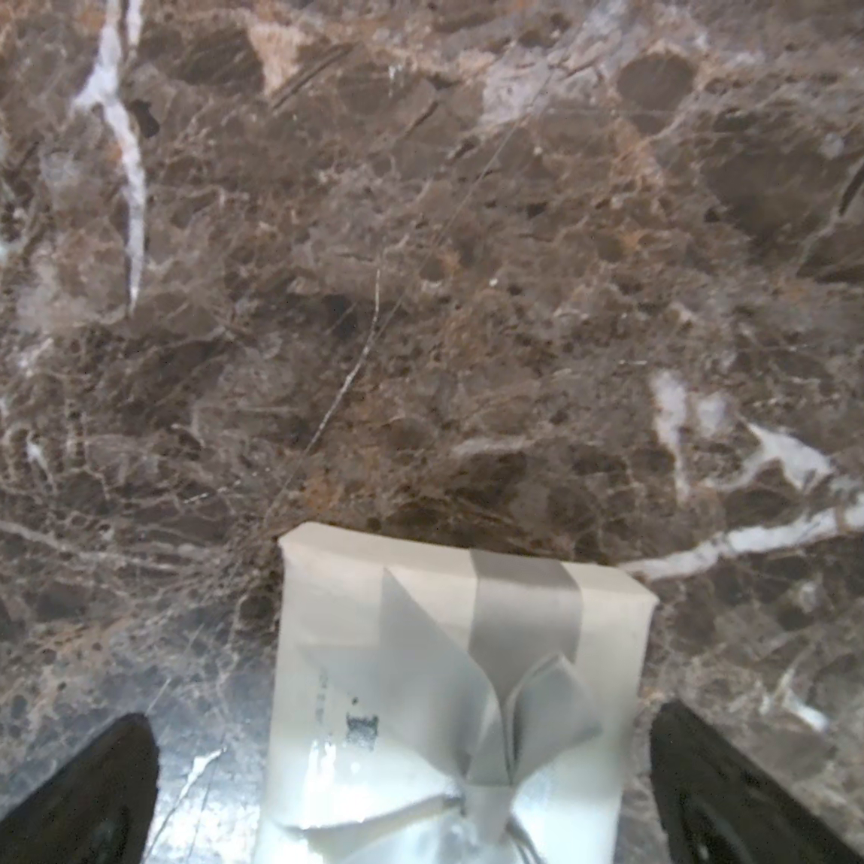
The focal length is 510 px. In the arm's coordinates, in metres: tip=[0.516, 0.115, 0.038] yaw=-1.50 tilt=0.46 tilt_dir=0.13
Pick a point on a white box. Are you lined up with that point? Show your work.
White box: pixel (345, 775)
Going straight down, the gripper lands at: (404, 733)
Error right in the image: about -0.011 m
Error up in the image: about -0.008 m
Image right, in the arm's axes = (cos(yaw), sin(yaw)) = (cos(-1.50), sin(-1.50)) = (0.071, -0.997)
Image up, in the arm's axes = (-sin(yaw), cos(yaw)) = (0.997, 0.071)
Move = error right * image right + error up * image up = -0.011 * (0.071, -0.997) + (-0.008) * (0.997, 0.071) = (-0.009, 0.010) m
New position = tip + move = (0.516, 0.115) + (-0.009, 0.010) = (0.507, 0.125) m
Length of the move = sqrt((-0.009)^2 + 0.010^2) = 0.013 m
Lined up (within 0.02 m)? 0.013 < 0.02, so yes
